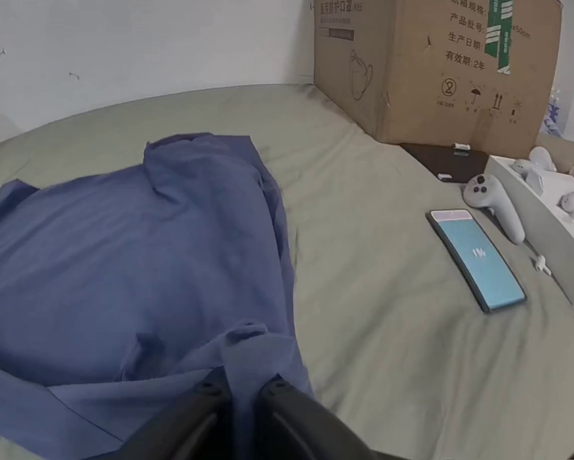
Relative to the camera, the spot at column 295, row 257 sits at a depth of 30.3 centimetres.
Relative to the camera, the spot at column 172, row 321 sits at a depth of 22.6 centimetres.
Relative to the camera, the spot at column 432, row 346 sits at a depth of 22.8 centimetres.
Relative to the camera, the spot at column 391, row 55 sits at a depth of 47.4 centimetres.
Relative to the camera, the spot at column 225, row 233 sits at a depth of 29.4 centimetres.
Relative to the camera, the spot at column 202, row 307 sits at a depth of 23.5 centimetres.
